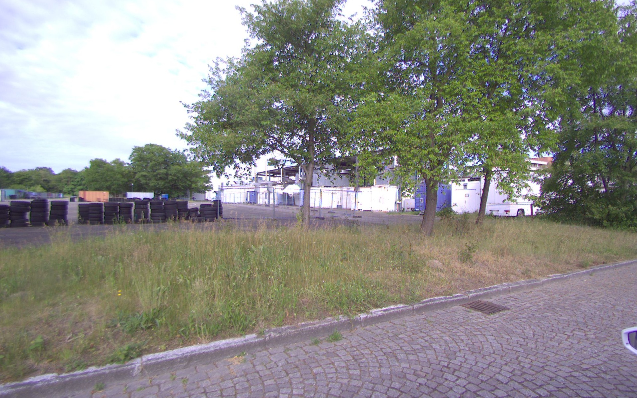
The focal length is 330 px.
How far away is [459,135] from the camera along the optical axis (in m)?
8.26

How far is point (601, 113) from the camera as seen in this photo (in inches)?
519

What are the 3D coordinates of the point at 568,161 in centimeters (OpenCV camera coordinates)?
(1129, -177, 1488)

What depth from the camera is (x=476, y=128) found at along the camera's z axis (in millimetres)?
8320

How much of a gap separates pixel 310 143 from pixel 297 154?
0.52 m

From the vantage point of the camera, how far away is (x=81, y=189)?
3117 inches

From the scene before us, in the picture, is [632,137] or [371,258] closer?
[371,258]

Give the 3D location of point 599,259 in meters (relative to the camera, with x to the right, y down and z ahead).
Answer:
(6.84, 1.36, 8.03)

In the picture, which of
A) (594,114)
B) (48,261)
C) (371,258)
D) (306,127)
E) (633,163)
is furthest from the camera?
(633,163)

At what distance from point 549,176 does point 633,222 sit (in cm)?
392

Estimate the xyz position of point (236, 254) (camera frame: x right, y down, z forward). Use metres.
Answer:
(-1.41, 0.85, 5.40)

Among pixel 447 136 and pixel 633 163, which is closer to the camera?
pixel 447 136

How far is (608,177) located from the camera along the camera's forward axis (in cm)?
1273

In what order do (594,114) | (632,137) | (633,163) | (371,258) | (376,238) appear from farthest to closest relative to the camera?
(633,163) → (594,114) → (632,137) → (376,238) → (371,258)

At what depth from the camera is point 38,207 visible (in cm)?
1422

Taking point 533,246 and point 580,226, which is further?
point 580,226

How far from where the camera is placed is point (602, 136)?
13436 mm

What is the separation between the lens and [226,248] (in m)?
5.88

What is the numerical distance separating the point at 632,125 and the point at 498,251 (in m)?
9.60

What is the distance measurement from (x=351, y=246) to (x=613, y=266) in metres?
6.56

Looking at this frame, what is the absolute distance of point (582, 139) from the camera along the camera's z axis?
50.6ft

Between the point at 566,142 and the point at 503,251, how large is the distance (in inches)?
423

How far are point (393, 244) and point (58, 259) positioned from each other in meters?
6.36
